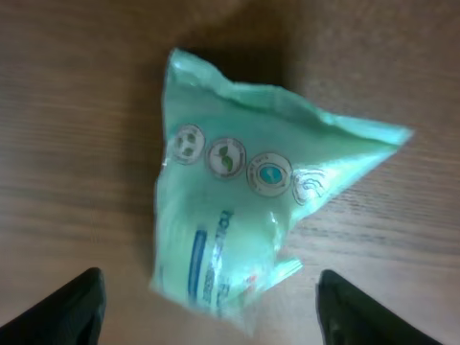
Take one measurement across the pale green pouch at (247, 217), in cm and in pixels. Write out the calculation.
Physical span ≈ 8.3 cm
Opposite edges: (214, 315), (291, 93)
Span in pixels = √((291 - 214)² + (315 - 93)²) = 235 px
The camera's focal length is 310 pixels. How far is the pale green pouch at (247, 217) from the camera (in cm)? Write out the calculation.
Depth = focal length · physical span / span in pixels = 310 · 8.3 / 235 = 10.9 cm
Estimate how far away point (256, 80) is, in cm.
12.5
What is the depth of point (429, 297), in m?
0.205
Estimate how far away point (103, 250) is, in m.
0.162
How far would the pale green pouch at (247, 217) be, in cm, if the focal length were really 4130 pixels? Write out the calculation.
Depth = focal length · physical span / span in pixels = 4130 · 8.3 / 235 = 145.9 cm
